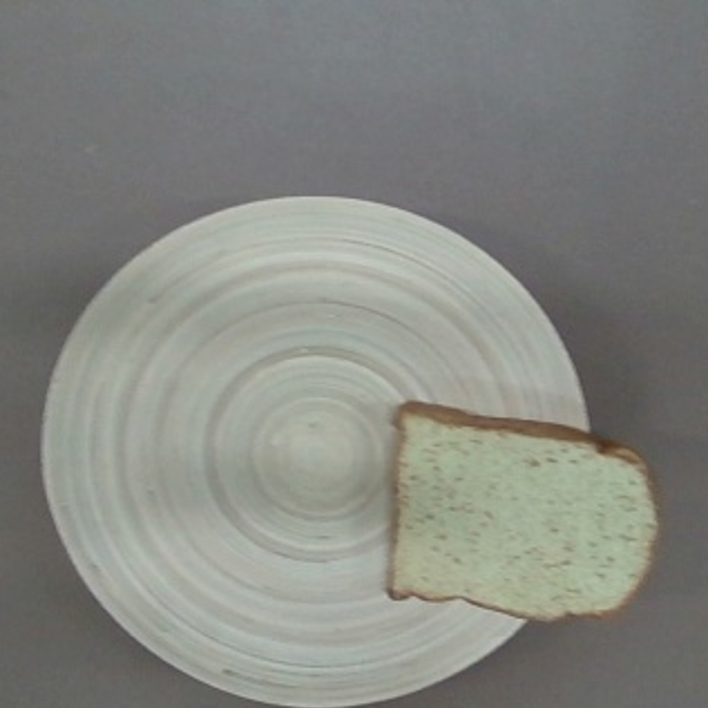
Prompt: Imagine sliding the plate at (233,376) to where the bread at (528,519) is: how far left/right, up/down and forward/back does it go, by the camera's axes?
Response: Right: 6.3 inches / down: 3.1 inches / back: 0.6 inches

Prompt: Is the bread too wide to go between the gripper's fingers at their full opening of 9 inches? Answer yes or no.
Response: No

